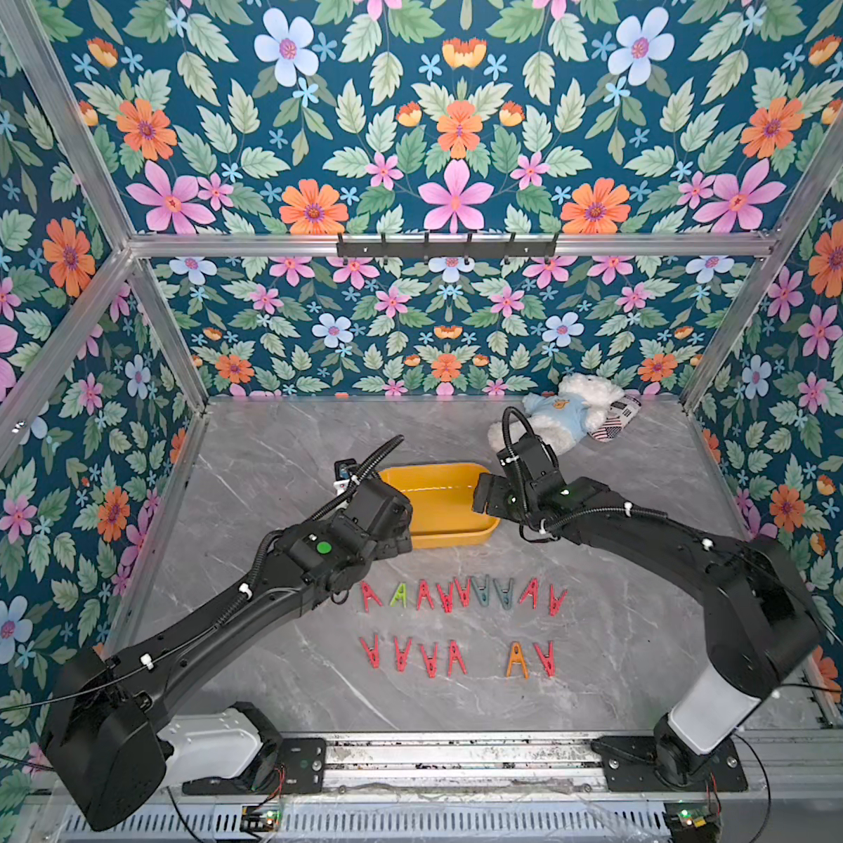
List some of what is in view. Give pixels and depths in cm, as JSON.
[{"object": "red clothespin row", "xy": [555, 603], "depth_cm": 90.1}, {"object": "red clothespin row", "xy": [367, 591], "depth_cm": 91.9}, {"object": "orange clothespin lower row", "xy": [516, 655], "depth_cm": 84.3}, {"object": "black hook rail", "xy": [384, 249], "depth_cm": 94.1}, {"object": "patterned pouch near bear", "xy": [620, 412], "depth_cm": 115.5}]
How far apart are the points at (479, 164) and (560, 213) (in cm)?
17.4
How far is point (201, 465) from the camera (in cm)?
110.7
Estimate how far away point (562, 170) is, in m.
0.865
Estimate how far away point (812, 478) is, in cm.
90.1
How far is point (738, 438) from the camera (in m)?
1.099
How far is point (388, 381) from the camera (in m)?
1.226
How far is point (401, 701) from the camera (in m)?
0.816
